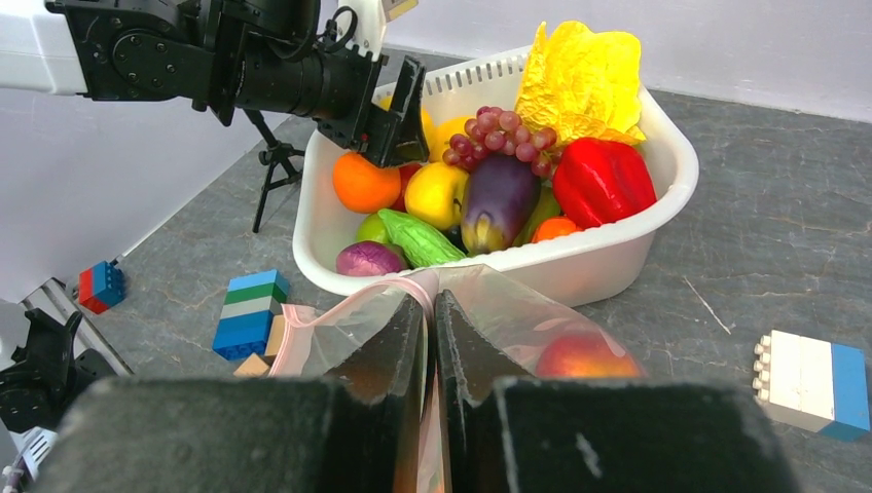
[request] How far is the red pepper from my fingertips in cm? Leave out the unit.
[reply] 25
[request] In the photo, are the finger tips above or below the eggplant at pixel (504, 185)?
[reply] below
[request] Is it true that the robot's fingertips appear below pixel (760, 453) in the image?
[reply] no
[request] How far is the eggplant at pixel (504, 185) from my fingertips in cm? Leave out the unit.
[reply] 28
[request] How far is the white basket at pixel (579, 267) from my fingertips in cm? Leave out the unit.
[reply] 24
